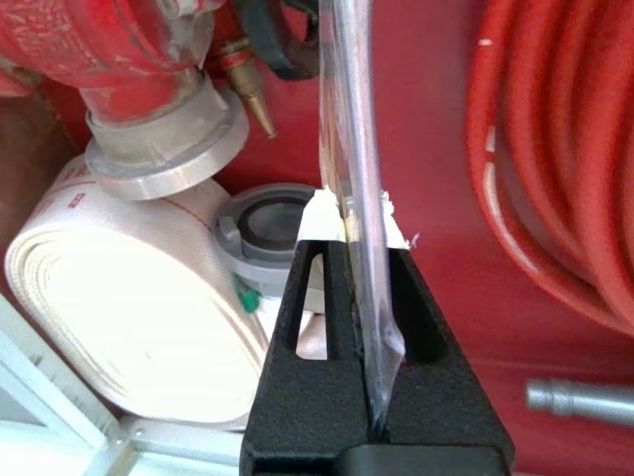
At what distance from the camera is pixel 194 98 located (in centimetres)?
28.3

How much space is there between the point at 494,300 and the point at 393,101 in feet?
0.764

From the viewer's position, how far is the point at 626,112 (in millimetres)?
212

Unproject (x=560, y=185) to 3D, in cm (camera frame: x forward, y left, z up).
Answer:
(28.2, -13.9, 3.0)

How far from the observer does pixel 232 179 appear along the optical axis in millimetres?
426

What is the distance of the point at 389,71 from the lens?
1.099 ft

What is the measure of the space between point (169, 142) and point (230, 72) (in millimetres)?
74

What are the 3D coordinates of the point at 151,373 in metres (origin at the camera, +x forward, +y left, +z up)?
(0.451, 0.153, -0.125)

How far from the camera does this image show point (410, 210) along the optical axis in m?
0.420

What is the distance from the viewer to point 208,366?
0.426m

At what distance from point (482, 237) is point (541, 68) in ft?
0.652

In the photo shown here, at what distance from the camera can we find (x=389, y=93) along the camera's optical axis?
34.7cm

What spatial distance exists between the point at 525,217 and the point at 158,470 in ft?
1.348

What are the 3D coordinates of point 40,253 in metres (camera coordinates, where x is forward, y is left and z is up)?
(0.352, 0.201, -0.012)

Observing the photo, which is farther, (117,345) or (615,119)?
(117,345)

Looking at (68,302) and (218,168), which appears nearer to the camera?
(218,168)

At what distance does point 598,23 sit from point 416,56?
0.124 meters

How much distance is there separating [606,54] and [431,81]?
5.40 inches

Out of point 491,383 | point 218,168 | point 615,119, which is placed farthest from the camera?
point 491,383

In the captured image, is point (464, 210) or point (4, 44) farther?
point (464, 210)

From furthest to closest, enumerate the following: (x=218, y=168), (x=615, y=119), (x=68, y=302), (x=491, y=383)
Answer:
(x=491, y=383) → (x=68, y=302) → (x=218, y=168) → (x=615, y=119)

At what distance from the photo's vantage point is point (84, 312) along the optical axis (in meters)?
0.400

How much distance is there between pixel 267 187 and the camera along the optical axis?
0.405m
